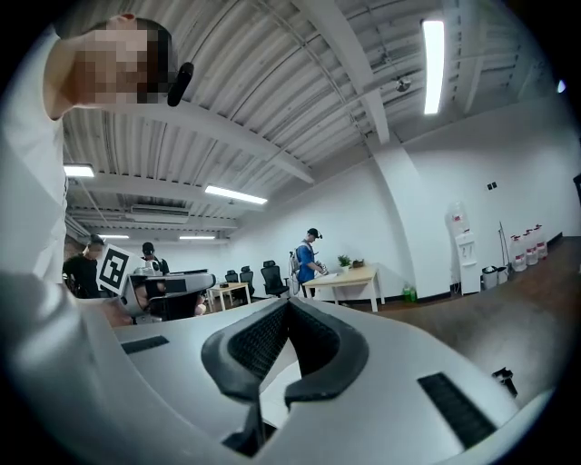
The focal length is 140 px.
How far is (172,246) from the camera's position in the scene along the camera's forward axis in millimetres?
4224

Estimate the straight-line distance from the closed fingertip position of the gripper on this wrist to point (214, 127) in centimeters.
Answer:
194.1

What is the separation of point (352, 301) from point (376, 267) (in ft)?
3.162

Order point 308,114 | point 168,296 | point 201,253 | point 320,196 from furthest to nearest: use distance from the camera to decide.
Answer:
point 201,253, point 320,196, point 308,114, point 168,296

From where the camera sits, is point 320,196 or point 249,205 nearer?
point 320,196

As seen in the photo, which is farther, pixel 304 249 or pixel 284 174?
pixel 284 174

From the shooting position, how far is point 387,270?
6.707ft

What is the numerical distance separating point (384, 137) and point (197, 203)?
4.458 metres

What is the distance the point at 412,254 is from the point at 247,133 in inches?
119.15

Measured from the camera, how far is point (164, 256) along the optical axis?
3934 mm

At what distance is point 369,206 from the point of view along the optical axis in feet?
7.496

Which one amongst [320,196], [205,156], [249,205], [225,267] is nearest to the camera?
[205,156]

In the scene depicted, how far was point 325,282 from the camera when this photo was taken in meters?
1.760

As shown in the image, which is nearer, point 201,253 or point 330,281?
point 330,281

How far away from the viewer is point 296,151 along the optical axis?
93.88 inches

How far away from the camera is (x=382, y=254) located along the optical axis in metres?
2.112

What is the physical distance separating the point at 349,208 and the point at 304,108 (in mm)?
1891

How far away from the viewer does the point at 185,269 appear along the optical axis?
14.275 ft

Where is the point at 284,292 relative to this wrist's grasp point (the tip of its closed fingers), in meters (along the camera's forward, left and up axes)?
(3.388, 0.089, -1.657)

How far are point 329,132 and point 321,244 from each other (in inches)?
86.74

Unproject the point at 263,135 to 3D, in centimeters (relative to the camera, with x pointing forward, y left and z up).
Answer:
(189.9, 38.5, 148.3)

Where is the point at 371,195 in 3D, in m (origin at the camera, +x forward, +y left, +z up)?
(2.259, -1.542, 0.625)

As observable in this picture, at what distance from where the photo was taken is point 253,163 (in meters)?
2.470

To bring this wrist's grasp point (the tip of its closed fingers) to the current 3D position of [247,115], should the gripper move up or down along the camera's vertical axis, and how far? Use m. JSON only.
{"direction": "up", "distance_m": 1.602}

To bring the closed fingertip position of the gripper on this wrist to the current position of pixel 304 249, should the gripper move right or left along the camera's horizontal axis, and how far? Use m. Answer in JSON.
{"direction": "right", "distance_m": 0.276}

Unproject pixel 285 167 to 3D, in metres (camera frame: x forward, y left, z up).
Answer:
(2.311, 0.047, 1.104)

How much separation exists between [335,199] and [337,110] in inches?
68.16
